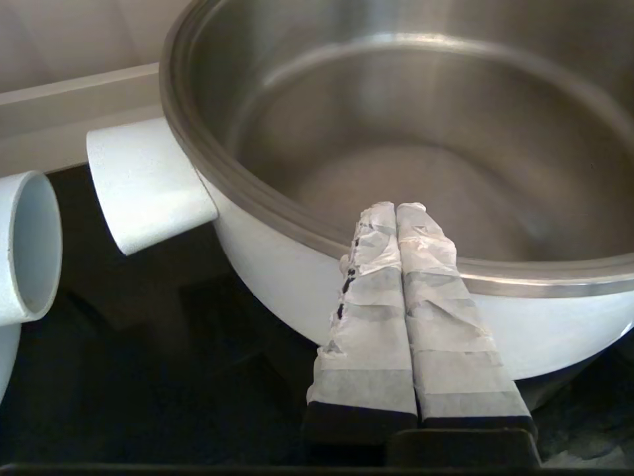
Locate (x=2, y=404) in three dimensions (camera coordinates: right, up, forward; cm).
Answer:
(-16.1, -8.6, 23.4)

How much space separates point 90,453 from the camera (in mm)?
217

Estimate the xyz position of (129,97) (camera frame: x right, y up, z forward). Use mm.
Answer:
(-166, 126, 402)

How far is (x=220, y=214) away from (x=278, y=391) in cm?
10.0

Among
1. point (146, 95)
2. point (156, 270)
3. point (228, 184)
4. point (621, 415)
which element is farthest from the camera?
point (146, 95)

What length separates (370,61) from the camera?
359 millimetres

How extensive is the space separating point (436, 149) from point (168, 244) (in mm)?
212

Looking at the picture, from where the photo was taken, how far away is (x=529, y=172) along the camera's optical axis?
31.0cm

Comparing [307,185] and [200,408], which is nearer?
[200,408]

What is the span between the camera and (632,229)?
0.248 meters

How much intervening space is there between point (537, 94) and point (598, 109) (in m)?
0.047

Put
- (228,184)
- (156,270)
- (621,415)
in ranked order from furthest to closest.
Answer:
(156,270) > (621,415) > (228,184)

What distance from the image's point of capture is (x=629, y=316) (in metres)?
0.178

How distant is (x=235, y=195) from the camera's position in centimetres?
17.0

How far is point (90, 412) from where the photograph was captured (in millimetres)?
230

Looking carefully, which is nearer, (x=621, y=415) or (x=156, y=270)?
(x=621, y=415)

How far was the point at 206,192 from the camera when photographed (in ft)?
0.659

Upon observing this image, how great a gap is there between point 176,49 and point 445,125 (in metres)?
0.210

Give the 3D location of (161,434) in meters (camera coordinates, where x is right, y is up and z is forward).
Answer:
(-0.078, -0.099, 0.222)

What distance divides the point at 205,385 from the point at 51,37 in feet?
1.113

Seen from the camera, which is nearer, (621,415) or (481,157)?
(621,415)

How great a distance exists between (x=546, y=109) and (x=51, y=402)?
378 millimetres

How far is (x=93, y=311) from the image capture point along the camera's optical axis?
26.5 centimetres
